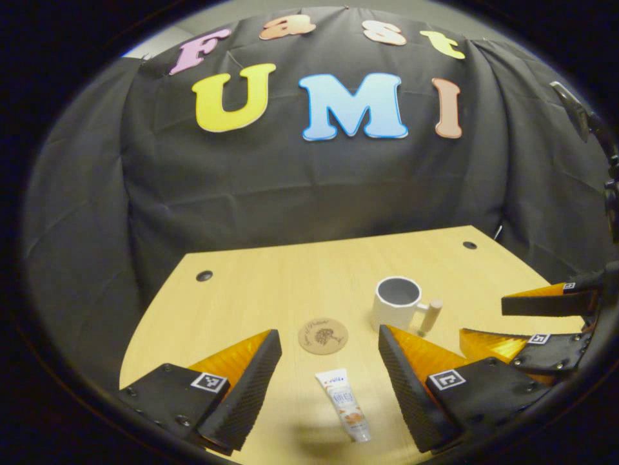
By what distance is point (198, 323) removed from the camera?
1.184 feet

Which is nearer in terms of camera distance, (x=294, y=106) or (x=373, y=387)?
(x=373, y=387)

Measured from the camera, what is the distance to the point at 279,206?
0.747 m

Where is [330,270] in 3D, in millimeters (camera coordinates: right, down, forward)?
(55, 114, 529)

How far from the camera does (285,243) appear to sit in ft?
2.662

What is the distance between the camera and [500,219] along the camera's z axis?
2.402ft

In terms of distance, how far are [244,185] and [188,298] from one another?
473 mm

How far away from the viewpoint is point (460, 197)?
0.713 m

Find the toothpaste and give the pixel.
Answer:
(343,413)

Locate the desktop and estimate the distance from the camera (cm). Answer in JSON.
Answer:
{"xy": [252, 284], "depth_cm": 49.3}

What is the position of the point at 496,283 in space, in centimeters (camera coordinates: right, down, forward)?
(47.8, 15.2, 34.3)

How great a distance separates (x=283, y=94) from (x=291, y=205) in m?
0.483

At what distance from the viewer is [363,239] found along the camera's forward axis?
2.201 feet

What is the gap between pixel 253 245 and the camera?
2.645 ft

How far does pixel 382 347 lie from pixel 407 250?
0.508 meters

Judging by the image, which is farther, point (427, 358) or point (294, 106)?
point (294, 106)

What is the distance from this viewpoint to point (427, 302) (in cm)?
35.7

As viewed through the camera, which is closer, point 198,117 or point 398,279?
point 398,279

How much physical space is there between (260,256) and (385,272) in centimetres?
37.5
